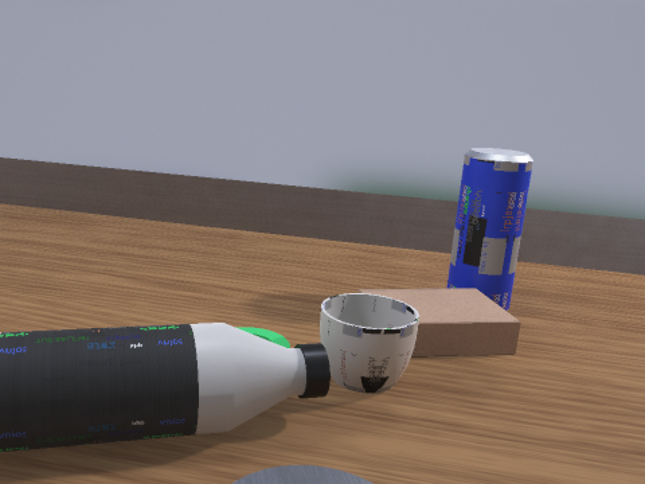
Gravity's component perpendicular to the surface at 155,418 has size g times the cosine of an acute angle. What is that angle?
78 degrees
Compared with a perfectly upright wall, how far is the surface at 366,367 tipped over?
13 degrees
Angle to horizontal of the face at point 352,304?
89 degrees
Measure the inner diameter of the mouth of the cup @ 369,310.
0.058 meters
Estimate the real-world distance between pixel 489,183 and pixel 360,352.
0.205 meters
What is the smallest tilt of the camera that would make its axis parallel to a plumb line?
75 degrees
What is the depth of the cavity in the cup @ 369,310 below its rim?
0.042 meters
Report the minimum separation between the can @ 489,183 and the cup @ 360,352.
0.130 meters
